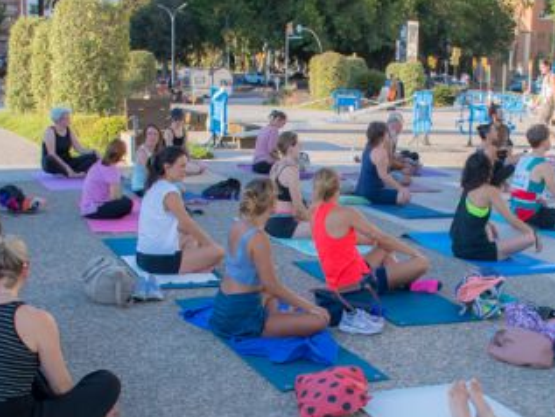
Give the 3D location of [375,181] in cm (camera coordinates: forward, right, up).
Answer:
(1267, 132, 36)

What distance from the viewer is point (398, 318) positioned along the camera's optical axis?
22.9ft

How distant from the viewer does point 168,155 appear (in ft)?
26.6

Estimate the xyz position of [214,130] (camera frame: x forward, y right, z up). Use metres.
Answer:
(20.47, -1.31, 1.64)

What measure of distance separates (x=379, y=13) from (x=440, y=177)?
4309cm

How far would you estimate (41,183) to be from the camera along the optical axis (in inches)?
560

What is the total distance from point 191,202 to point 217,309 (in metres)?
5.82

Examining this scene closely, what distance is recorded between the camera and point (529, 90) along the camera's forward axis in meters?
49.6

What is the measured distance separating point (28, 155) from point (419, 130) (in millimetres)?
8524

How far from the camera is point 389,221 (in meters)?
11.4

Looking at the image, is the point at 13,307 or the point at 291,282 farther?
the point at 291,282

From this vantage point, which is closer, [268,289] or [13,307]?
[13,307]

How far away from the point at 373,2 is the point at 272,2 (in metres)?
6.42

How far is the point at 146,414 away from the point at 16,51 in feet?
68.2

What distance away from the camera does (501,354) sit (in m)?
6.00

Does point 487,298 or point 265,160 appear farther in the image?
point 265,160

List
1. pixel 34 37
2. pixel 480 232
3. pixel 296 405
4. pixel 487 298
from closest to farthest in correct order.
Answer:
pixel 296 405, pixel 487 298, pixel 480 232, pixel 34 37

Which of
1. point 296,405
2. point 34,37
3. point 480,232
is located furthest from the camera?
point 34,37

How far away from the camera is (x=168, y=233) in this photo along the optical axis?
27.3ft

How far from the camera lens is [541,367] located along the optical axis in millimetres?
5881

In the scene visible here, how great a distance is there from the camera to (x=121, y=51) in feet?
65.3

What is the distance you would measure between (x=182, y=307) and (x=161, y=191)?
1.30m

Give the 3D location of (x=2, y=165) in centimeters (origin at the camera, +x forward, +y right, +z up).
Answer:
(1653, -459, 70)
